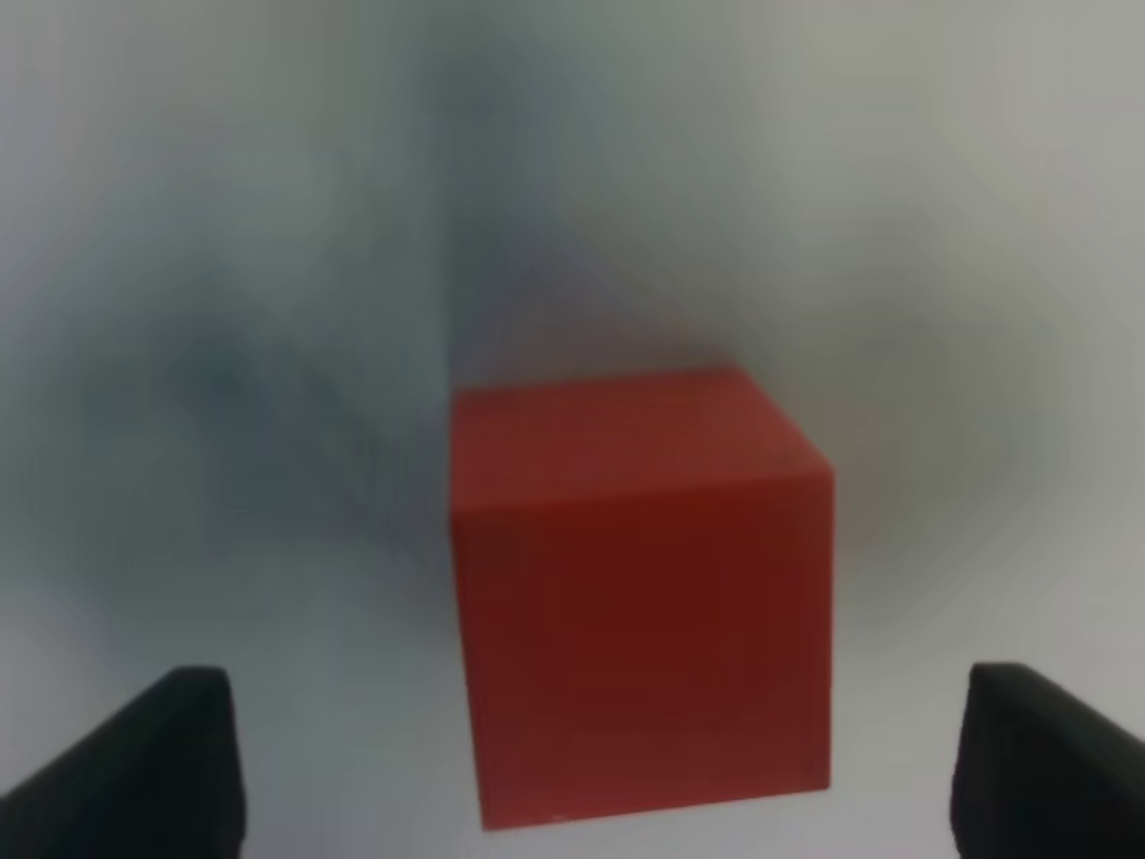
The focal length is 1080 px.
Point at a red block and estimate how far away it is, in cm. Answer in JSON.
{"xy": [643, 591], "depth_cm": 11.6}
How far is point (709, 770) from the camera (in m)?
0.123
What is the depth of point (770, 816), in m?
0.172
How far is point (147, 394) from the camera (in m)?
0.139
